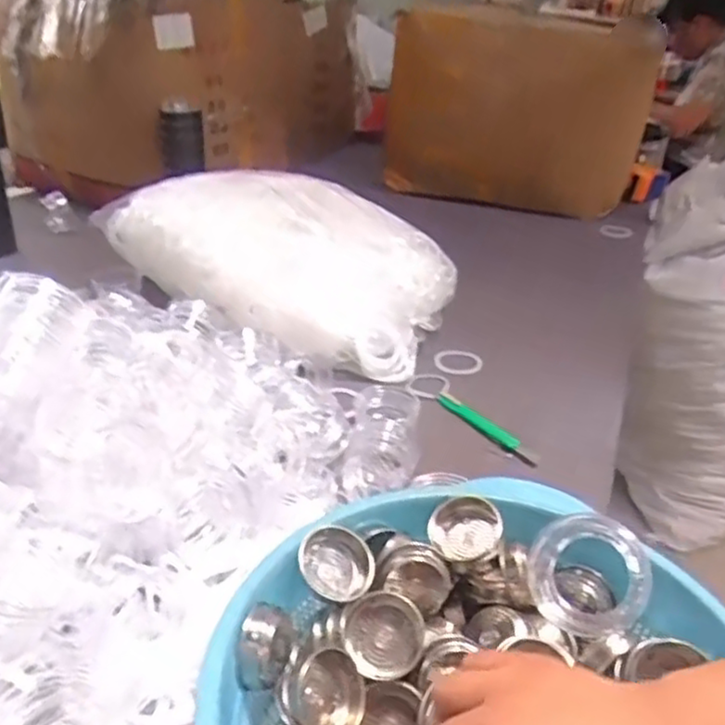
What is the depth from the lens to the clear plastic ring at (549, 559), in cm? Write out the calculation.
Edges: (590, 512), (590, 639)
Physical size across the line of sight ≈ 7.7 cm
Size in the image = 639 − 512 = 127 px
Focal length ≈ 700 px
Distance from the camera = focal length × physical size / size in the image = 700 × 7.7 / 127 = 42.4 cm
